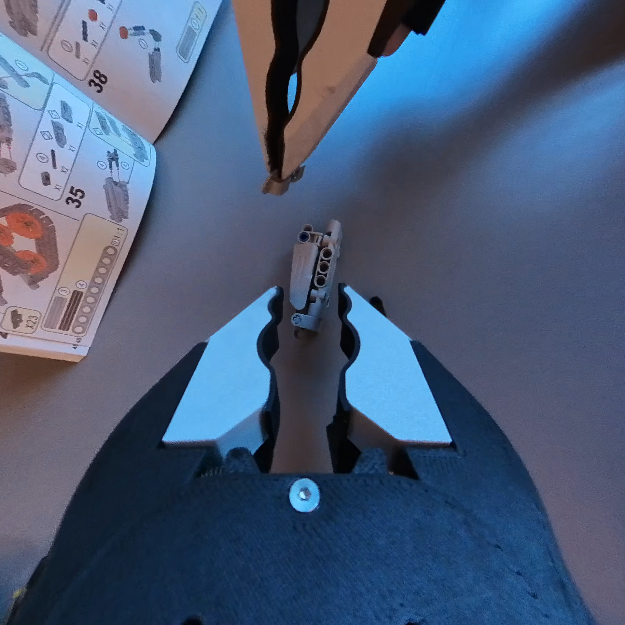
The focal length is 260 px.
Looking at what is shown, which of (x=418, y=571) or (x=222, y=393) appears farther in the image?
(x=222, y=393)

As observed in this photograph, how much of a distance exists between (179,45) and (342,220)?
0.617ft

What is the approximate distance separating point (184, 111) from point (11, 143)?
115 millimetres

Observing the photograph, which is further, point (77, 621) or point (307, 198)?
point (307, 198)

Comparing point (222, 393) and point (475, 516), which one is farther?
point (222, 393)

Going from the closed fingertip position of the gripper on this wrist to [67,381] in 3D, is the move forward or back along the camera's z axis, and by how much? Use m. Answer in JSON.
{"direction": "forward", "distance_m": 0.051}

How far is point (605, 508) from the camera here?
0.12 meters

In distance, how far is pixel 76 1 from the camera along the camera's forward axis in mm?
157

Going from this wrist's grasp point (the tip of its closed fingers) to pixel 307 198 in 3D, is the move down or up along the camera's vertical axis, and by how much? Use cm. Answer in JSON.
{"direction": "up", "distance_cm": 6.5}

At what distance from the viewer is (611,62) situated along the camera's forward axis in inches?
5.96

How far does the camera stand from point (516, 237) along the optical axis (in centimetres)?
15.0

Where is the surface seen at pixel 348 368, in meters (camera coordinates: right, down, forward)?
(0.011, 0.018, 0.083)

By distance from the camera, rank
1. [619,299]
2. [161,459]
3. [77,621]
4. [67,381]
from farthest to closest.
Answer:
[67,381]
[619,299]
[161,459]
[77,621]

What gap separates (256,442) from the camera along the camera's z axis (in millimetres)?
73

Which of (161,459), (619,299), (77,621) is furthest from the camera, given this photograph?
(619,299)

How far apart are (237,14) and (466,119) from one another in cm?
14.2

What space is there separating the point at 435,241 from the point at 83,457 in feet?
0.94

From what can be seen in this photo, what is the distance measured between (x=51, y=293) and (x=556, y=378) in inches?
12.45

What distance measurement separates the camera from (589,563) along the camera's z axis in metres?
0.12

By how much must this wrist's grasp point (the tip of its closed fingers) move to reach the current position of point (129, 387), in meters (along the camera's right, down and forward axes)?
(-0.133, 0.069, 0.039)

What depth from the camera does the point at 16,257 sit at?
16.6 cm

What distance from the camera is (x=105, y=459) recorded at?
0.197 ft

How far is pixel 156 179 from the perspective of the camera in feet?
0.69

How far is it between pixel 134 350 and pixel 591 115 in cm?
32.7

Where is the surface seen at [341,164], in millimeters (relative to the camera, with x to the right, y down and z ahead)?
(20, -101, 179)

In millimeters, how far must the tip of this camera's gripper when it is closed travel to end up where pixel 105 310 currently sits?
170

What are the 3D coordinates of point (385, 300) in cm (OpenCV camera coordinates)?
(4.5, -0.7, 16.1)
